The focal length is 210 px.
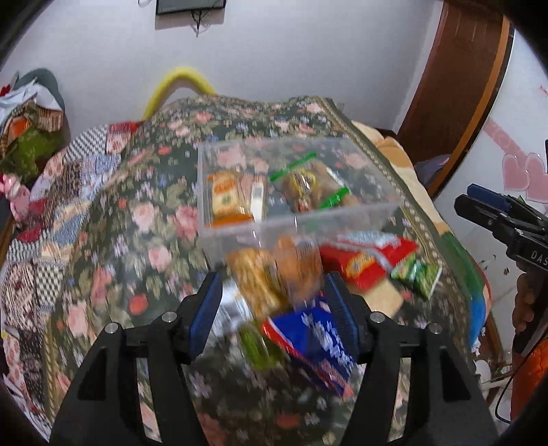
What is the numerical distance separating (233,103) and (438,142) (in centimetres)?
186.9

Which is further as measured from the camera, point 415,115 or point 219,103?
point 415,115

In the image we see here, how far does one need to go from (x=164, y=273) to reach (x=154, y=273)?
0.014 meters

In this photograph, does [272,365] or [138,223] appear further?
[138,223]

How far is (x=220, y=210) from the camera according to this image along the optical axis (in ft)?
0.773

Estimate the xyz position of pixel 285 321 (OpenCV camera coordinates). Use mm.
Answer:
(8, 72, 141)

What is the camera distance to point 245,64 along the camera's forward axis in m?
1.063

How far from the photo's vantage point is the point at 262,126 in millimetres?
441

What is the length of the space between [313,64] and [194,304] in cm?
163.1

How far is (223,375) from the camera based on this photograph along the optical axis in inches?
6.34

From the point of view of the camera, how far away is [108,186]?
0.300 meters

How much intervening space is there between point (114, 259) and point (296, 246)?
0.230 metres

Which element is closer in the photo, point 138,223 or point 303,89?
point 138,223

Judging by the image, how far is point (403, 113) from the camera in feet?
5.581

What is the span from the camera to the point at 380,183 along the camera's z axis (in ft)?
0.895

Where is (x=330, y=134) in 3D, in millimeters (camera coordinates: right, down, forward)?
(136, -211, 468)

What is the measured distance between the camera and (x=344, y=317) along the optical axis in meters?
0.076

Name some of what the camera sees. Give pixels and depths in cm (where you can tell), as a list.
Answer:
- clear plastic bin (343, 214)
- orange-labelled biscuit packet (226, 199): 24.5 cm
